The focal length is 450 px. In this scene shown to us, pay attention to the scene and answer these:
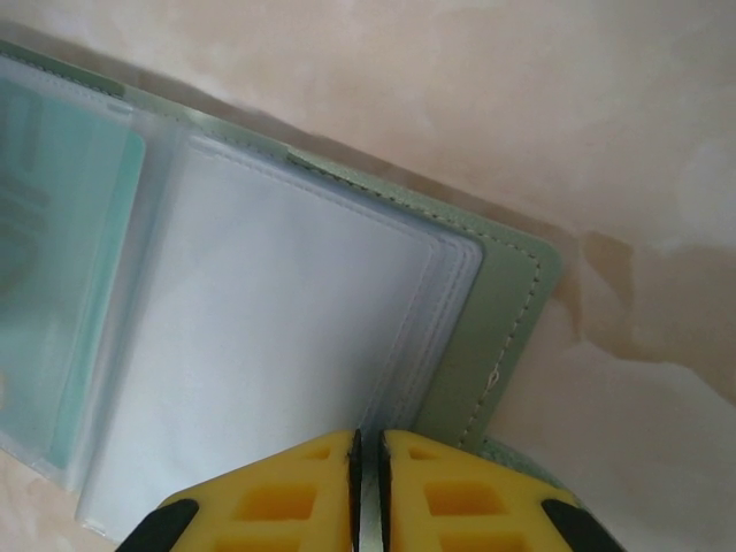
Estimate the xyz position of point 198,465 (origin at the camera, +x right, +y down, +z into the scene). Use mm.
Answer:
(-39, 42, 102)

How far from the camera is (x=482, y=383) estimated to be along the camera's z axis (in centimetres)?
8.8

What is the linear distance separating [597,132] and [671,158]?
14mm

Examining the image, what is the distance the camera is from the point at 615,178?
8.4cm

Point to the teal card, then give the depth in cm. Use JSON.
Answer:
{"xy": [58, 230], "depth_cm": 10.5}

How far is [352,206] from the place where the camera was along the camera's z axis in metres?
0.09

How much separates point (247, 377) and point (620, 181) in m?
0.08

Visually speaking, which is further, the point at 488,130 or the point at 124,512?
the point at 124,512

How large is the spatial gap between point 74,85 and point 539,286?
111 mm

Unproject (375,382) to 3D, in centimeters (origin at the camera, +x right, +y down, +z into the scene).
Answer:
(0.1, 2.0, 9.1)

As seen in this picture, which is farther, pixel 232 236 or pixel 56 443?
pixel 56 443

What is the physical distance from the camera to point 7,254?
0.11 meters

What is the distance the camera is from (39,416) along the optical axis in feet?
0.37

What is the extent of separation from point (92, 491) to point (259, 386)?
59 millimetres

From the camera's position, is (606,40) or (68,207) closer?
(606,40)

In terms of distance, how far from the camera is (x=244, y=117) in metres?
0.10

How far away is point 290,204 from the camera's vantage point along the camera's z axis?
9.0cm

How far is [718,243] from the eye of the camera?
0.264 ft
